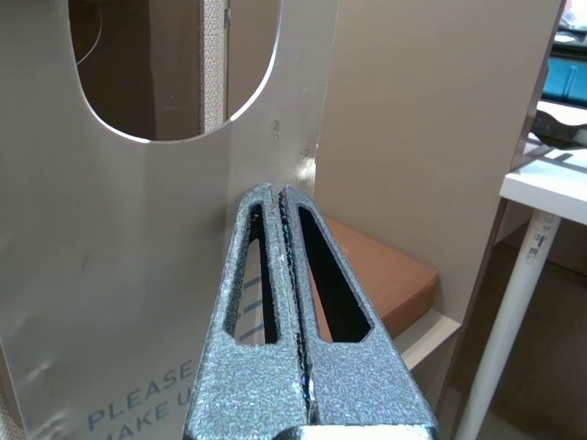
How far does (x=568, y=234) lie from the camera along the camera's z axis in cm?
176.2

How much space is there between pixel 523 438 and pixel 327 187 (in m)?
0.760

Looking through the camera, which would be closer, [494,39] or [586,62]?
[494,39]

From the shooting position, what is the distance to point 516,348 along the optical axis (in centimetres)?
143.1

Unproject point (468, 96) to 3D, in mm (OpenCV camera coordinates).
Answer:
(264, -189, 763)

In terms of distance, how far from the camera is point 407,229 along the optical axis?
0.905 metres

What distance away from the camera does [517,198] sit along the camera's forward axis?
752mm

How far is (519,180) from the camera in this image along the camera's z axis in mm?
743

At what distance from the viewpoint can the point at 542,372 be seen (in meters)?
1.368

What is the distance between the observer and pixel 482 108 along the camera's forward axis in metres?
0.755

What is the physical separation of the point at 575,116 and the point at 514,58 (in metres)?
0.374

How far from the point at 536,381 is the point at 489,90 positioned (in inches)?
36.52

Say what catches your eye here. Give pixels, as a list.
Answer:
- sign [72, 256]

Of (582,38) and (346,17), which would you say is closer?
(346,17)

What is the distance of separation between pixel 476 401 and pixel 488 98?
1.839 ft

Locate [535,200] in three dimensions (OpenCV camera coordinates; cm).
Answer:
(34.7, -2.8, 73.7)

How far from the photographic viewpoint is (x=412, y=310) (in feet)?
2.746

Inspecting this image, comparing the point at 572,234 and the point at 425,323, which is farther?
the point at 572,234
